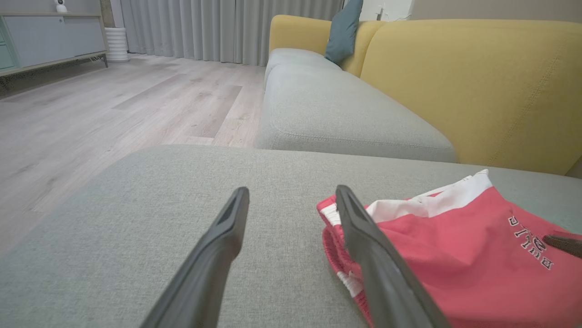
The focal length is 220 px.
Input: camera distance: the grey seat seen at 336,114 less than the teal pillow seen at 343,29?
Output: yes
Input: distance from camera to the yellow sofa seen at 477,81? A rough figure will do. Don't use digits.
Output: sixty-one centimetres
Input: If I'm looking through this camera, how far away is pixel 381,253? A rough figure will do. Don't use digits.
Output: seven centimetres
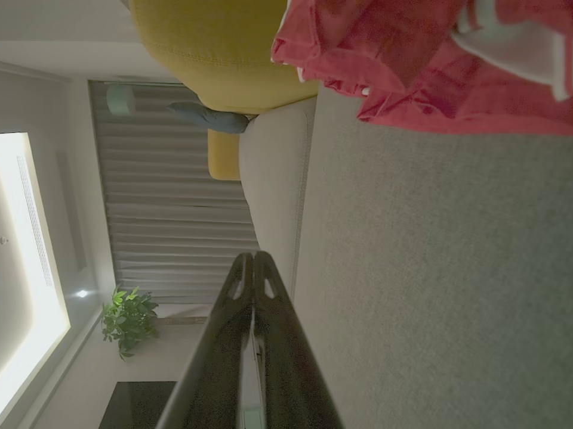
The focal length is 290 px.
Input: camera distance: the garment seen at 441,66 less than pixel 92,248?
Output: yes
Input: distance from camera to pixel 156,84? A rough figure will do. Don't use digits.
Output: three hundred forty-one centimetres
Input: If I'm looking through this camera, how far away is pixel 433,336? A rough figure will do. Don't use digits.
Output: seventeen centimetres
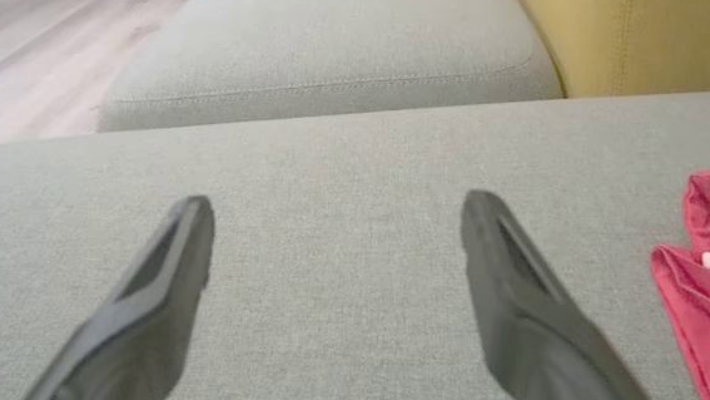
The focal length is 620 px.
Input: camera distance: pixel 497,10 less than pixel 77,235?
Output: no
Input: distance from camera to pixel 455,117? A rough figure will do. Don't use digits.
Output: forty-nine centimetres
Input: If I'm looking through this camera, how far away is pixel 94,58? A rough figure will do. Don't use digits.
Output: one hundred ninety-four centimetres
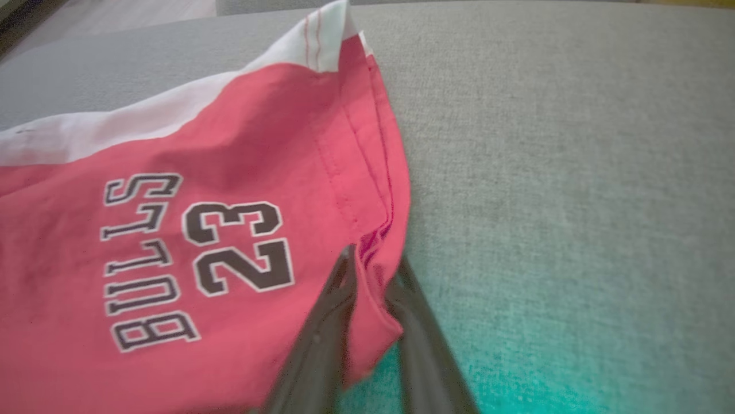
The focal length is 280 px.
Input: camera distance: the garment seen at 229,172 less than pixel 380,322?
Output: no
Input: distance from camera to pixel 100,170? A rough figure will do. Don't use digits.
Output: ten centimetres
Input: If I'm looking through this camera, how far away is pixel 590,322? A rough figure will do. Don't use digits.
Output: eight centimetres
